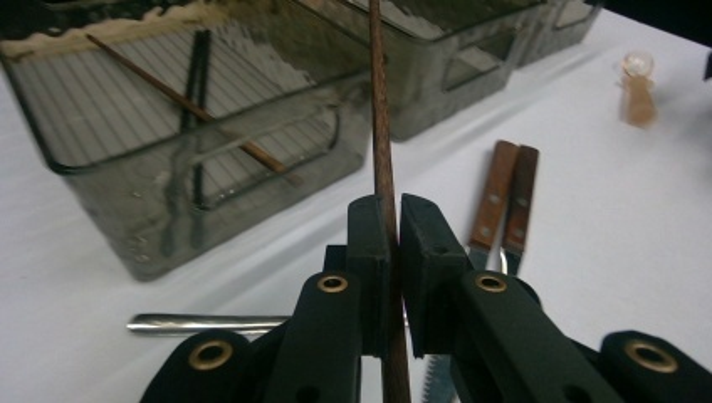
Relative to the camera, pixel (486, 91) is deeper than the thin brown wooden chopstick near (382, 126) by 191 mm.
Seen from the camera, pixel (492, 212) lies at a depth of 217 mm.
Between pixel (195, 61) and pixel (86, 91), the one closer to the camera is pixel (86, 91).
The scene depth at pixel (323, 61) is 236 mm.
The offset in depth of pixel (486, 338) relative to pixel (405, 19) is -339 mm.
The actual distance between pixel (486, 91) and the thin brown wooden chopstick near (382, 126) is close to 228 mm.
